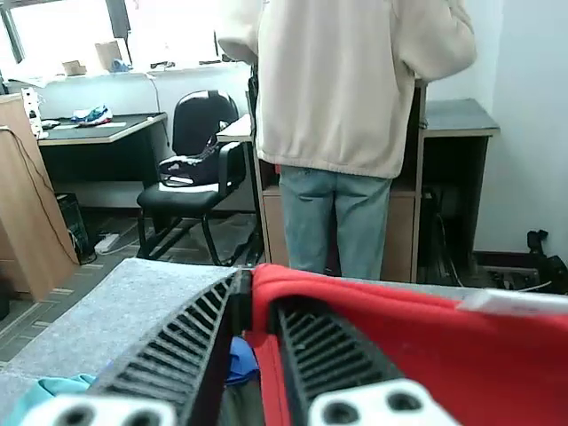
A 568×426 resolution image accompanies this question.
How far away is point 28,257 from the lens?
188.5cm

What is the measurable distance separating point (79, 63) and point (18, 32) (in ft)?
1.582

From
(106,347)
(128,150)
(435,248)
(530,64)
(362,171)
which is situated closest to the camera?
(106,347)

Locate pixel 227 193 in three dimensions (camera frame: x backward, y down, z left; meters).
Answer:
(-2.031, -0.081, 0.238)

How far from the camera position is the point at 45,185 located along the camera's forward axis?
198.6 cm

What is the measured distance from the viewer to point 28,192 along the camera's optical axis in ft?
6.187

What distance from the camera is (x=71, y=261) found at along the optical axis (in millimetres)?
2164

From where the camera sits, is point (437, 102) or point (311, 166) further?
point (437, 102)

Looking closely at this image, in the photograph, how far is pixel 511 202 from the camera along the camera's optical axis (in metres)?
1.781

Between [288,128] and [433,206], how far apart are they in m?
1.102

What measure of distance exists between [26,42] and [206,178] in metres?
1.513

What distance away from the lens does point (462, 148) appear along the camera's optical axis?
1.847 m

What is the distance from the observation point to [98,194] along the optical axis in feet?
8.587

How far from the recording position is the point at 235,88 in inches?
84.37

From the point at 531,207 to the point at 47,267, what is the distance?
2.270 m

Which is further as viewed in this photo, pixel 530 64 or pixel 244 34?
pixel 530 64

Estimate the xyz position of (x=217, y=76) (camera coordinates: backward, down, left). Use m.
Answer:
(-2.144, -0.702, 0.302)
